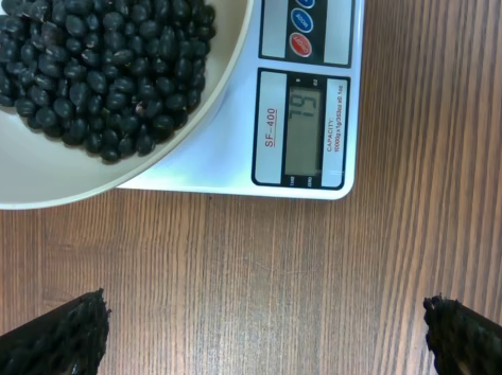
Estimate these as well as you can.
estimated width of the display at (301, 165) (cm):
2.0
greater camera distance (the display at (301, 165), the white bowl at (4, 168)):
display
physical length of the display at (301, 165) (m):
0.052
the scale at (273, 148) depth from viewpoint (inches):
7.9
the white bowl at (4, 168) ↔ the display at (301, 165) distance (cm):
14.4
